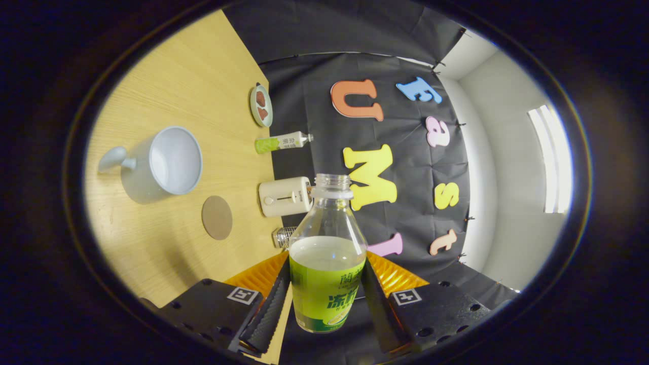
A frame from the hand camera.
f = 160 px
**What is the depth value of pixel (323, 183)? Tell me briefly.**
11.7 centimeters.

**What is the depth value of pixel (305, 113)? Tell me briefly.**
74.9 centimeters.

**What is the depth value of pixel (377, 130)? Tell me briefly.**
82.1 centimeters.

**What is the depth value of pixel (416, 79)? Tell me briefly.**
80.6 centimeters.

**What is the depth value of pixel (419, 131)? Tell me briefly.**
85.7 centimeters.

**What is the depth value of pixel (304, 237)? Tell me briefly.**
11.1 centimeters.

